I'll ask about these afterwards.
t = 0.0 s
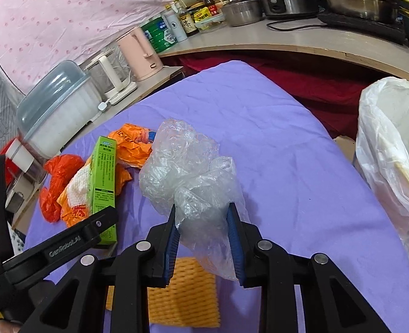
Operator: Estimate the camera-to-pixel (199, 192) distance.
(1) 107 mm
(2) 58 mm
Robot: 1
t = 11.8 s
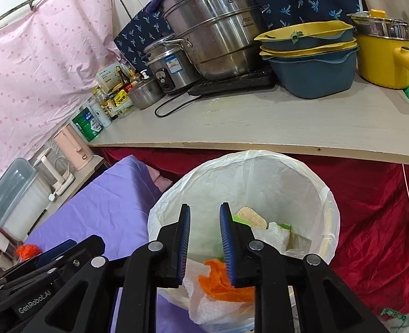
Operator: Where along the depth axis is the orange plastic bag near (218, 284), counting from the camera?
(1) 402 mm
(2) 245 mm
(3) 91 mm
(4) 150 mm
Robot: 4
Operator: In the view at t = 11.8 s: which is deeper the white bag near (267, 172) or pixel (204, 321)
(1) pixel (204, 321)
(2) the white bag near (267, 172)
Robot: 2
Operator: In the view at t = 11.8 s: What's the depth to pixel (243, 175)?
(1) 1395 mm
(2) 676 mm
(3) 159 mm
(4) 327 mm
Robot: 4
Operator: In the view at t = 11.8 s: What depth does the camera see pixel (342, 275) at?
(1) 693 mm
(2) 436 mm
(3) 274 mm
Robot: 2
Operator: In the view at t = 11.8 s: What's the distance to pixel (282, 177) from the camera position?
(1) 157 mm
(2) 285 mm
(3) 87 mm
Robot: 2
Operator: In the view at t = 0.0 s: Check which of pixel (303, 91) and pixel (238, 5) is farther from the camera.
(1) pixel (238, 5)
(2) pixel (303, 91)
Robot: 1
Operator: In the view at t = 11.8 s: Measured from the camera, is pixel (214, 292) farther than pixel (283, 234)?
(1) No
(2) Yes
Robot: 1
